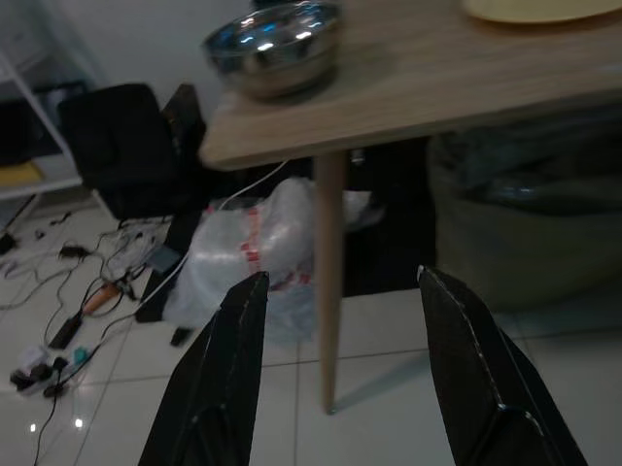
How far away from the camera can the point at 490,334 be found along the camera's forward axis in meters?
0.08

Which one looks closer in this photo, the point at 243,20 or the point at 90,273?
the point at 243,20

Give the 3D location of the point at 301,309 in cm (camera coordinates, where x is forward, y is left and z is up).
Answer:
(97.9, 3.2, -19.0)

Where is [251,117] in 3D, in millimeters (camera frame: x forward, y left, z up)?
(420, 68, 122)

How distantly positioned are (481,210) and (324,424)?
1.740 feet

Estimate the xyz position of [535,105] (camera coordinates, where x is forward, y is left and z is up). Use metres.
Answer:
(0.330, -0.186, 0.107)

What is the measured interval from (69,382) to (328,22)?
1.07 meters

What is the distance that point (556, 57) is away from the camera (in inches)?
14.89

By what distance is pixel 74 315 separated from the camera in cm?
117.4

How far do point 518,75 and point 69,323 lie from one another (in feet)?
4.12

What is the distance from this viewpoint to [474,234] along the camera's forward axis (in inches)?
31.13

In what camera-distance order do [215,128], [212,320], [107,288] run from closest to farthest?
1. [212,320]
2. [215,128]
3. [107,288]

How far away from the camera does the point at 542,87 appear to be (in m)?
0.34

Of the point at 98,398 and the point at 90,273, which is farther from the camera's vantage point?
the point at 90,273

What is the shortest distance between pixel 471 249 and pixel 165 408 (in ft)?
2.71

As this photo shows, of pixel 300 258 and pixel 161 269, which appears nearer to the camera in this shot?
pixel 300 258

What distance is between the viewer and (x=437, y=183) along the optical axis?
2.697 feet

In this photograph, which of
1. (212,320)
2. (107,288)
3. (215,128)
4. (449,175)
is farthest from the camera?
(107,288)

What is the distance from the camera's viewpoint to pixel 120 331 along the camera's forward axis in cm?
109.7

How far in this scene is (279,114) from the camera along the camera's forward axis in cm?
41.3

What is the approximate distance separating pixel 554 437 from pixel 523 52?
1.444 ft

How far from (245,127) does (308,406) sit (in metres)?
0.65

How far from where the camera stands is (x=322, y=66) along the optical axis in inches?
16.26
